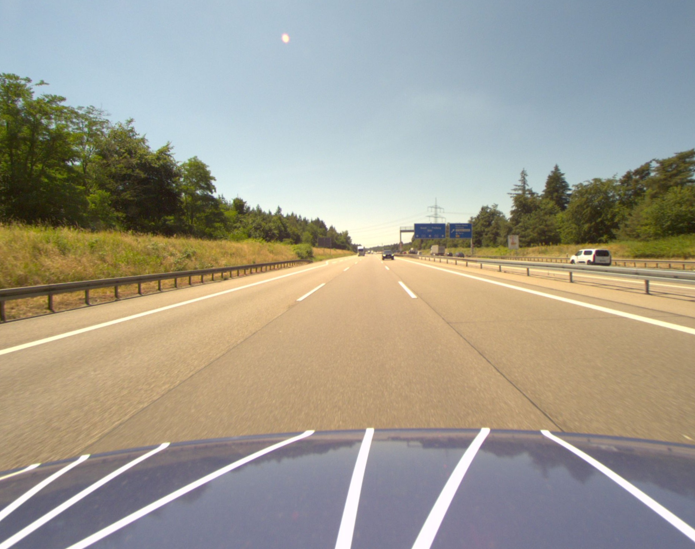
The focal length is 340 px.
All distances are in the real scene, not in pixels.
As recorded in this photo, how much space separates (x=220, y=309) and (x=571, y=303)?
34.3 ft

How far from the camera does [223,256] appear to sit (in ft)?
102

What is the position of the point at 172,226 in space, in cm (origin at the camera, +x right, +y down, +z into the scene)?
(-2067, -588, 4216)

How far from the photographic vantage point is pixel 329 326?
7.77 meters

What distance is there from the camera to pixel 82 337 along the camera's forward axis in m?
8.19

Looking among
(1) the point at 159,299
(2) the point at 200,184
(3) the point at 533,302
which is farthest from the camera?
(2) the point at 200,184

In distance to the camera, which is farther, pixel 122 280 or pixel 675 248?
pixel 675 248

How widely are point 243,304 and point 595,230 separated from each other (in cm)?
7334

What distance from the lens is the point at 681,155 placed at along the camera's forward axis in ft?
161

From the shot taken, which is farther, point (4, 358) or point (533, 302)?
point (533, 302)

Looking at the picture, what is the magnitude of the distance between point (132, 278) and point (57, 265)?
334 centimetres

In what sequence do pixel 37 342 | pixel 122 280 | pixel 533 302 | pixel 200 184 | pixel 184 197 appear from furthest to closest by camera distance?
pixel 184 197 > pixel 200 184 > pixel 122 280 > pixel 533 302 > pixel 37 342

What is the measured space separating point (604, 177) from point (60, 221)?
86029 millimetres

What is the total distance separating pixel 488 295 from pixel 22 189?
107 ft

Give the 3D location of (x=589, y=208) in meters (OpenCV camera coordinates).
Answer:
(47.51, -12.81, 62.82)

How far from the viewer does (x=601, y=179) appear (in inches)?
2539

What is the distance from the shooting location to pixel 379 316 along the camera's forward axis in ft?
28.6

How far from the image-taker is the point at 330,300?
11857 millimetres

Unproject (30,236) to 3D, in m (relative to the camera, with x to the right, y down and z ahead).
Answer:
(-12.53, -1.55, 14.47)

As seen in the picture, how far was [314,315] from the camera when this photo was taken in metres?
9.14

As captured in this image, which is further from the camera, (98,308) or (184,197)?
(184,197)

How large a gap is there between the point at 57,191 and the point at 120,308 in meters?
18.3

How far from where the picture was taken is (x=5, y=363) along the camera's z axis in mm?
6232
